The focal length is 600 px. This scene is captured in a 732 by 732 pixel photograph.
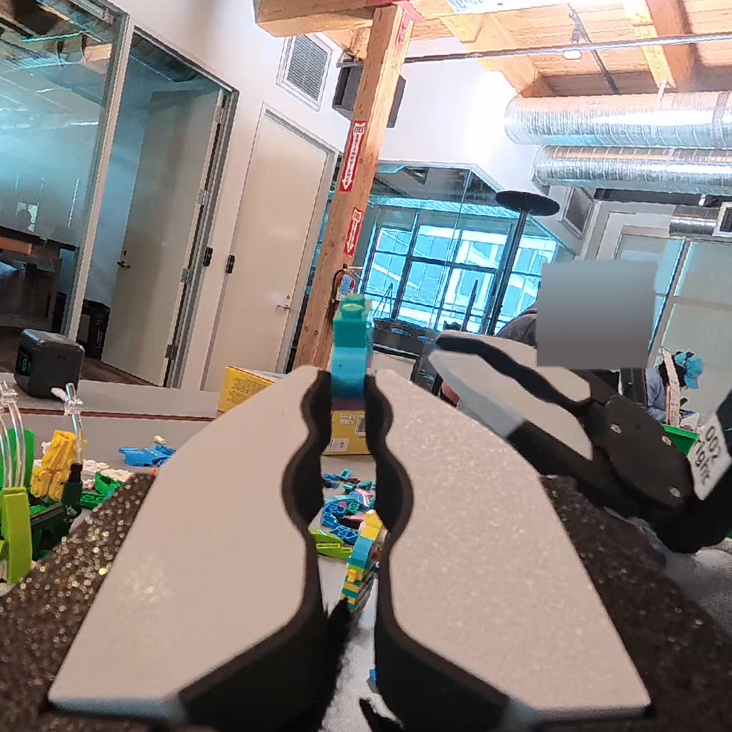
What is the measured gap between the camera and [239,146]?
490.9 cm

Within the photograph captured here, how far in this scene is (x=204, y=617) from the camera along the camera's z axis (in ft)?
0.226

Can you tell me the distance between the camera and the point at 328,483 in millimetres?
550

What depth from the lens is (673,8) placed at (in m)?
4.223

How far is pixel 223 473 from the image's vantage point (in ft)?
0.304

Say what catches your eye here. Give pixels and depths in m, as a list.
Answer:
- teal brick (352, 335): 0.138 m

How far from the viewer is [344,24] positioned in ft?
14.440

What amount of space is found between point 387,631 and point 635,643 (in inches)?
1.13

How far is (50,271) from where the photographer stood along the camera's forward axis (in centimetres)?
400.5

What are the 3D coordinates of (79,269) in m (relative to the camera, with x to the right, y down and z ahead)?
(-1.940, -0.609, 4.041)

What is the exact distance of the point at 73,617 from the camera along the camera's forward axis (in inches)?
2.67

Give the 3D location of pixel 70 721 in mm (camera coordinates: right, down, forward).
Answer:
(-30, 37, 57)
